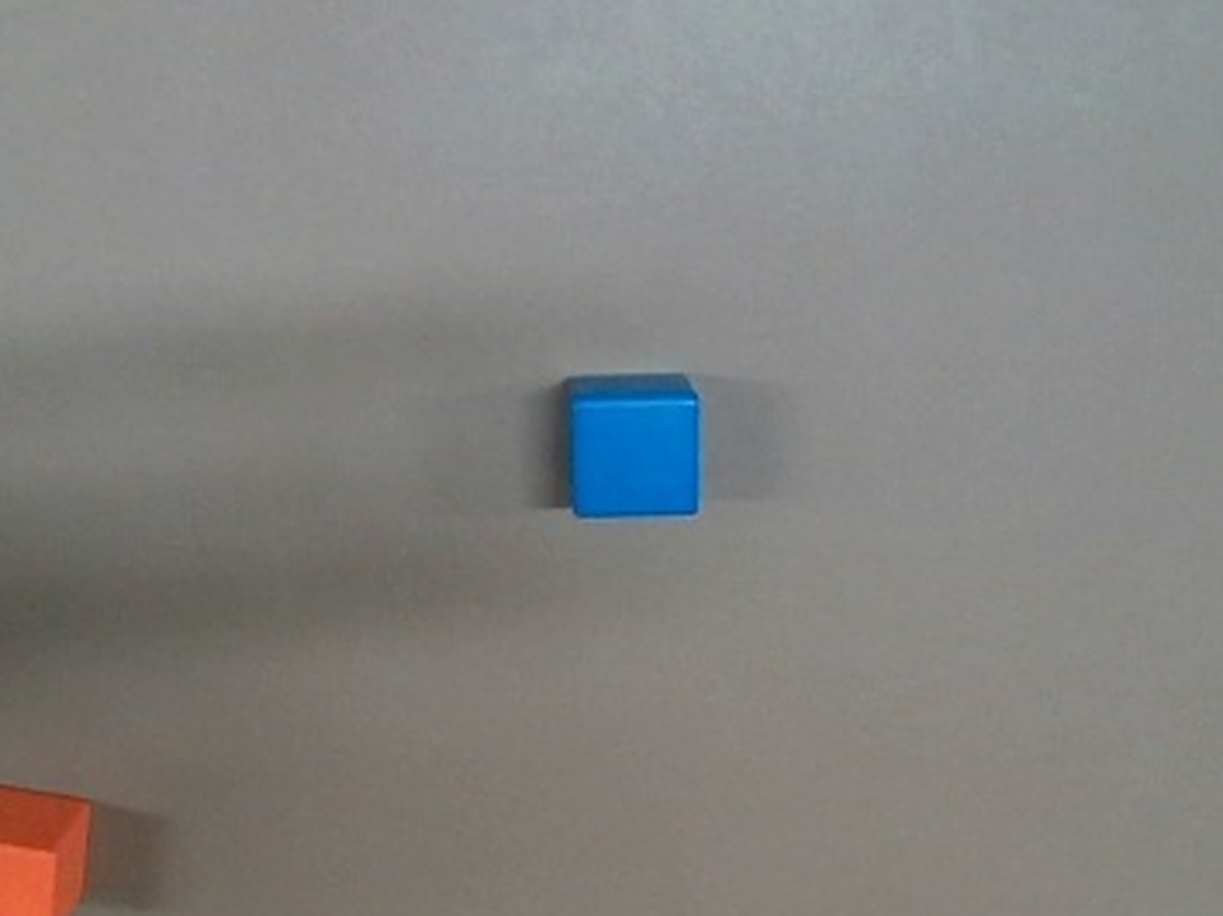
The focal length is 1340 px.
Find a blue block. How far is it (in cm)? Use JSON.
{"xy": [633, 440], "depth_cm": 52.1}
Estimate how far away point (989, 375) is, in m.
0.561
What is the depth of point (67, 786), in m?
0.607
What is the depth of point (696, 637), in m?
0.590
